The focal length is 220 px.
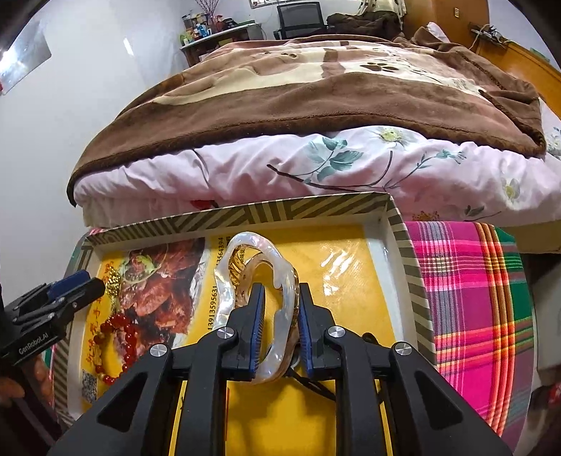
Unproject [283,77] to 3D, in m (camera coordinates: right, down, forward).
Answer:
(0.010, -0.440, 0.536)

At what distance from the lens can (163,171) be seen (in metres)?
0.382

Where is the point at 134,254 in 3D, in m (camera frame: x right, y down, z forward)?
(-0.158, 0.028, 0.200)

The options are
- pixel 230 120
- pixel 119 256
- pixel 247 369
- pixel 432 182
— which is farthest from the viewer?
pixel 230 120

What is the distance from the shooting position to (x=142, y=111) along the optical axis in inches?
19.70

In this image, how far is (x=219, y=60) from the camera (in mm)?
683

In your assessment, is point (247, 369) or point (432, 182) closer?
point (247, 369)

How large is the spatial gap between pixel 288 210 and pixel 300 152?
191 mm

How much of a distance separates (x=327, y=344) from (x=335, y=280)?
0.251 feet

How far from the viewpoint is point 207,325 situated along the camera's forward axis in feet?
0.468

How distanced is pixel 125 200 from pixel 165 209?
122 millimetres

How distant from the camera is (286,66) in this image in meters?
0.594

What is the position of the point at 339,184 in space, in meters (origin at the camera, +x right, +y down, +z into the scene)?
(0.086, -0.063, 0.308)

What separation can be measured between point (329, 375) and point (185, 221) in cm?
15.8

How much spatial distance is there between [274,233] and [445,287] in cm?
14.3

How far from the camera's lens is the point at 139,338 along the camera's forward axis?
0.143 metres

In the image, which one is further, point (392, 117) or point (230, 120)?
point (230, 120)

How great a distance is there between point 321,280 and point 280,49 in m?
1.141

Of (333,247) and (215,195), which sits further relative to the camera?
(215,195)

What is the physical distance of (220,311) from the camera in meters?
0.108

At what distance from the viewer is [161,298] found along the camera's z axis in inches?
6.36

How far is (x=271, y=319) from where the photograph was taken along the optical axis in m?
0.138

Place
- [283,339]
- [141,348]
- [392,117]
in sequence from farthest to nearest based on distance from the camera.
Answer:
[392,117]
[141,348]
[283,339]
